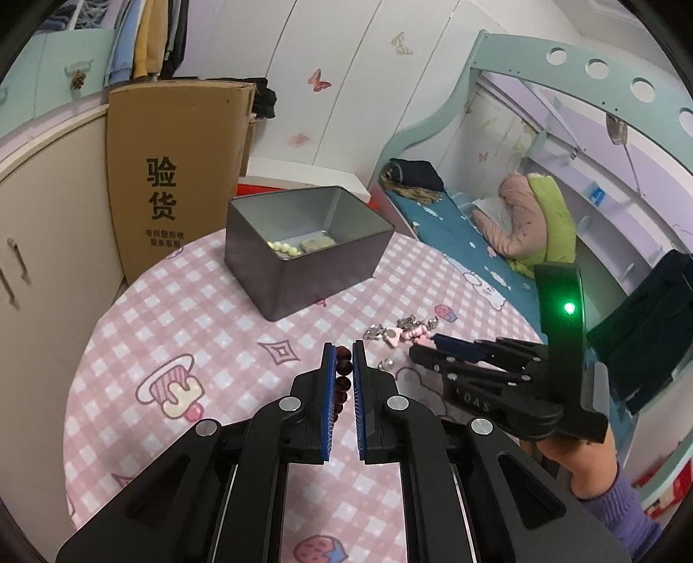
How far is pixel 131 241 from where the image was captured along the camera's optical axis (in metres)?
0.745

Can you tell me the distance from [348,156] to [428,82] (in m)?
0.689

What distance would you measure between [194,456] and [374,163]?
1689 mm

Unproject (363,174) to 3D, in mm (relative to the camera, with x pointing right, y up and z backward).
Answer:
(133, 709, -1560)

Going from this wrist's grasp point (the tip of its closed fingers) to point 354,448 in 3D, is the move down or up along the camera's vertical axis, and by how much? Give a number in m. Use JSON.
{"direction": "down", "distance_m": 0.078}

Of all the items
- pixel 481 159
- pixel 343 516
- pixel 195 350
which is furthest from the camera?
pixel 481 159

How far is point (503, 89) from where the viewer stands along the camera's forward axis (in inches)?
45.34

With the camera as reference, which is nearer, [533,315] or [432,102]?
[533,315]

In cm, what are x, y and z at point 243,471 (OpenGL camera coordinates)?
(-2.2, -4.2, -4.8)

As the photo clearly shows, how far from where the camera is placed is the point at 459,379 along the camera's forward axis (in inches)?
6.38

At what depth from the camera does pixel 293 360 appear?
203 mm

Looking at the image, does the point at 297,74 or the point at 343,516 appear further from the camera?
the point at 297,74

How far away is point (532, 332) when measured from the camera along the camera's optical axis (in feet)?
1.141

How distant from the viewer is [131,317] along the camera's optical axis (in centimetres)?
17.1

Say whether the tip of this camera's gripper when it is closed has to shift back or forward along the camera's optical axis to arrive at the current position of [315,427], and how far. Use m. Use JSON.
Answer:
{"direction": "back", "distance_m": 0.059}

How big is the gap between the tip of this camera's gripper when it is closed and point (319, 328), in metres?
0.104

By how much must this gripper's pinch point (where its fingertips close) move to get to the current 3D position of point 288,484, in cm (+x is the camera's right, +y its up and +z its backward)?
(-3.3, -8.9, -0.3)

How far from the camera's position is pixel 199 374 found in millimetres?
166

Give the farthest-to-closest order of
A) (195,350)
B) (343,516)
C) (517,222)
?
(517,222) > (195,350) > (343,516)

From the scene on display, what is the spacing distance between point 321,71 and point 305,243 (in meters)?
1.301

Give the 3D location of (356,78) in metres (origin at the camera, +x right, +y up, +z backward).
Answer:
(0.075, 1.118, -1.102)

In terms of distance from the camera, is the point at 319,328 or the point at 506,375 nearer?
the point at 506,375

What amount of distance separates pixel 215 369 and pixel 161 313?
0.232 ft

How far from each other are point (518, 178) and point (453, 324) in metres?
1.543

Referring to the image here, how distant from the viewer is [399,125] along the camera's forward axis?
134.9 cm

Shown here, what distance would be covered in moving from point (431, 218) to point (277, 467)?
1407 millimetres

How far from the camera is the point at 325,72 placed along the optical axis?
105.0cm
